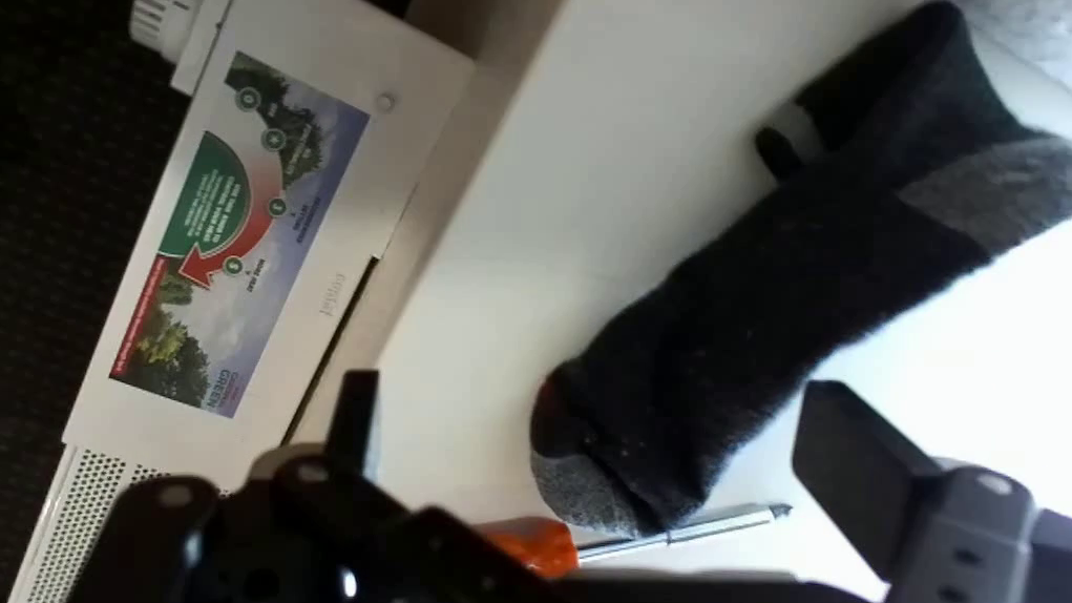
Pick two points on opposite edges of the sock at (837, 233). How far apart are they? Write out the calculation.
Real span ≈ 20.0 cm
Edge pixels: (533, 465), (1003, 107)
Span in pixels = √((1003 - 533)² + (465 - 107)²) = 591 px
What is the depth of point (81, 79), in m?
0.954
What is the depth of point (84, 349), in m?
1.093
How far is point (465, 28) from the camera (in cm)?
44.1
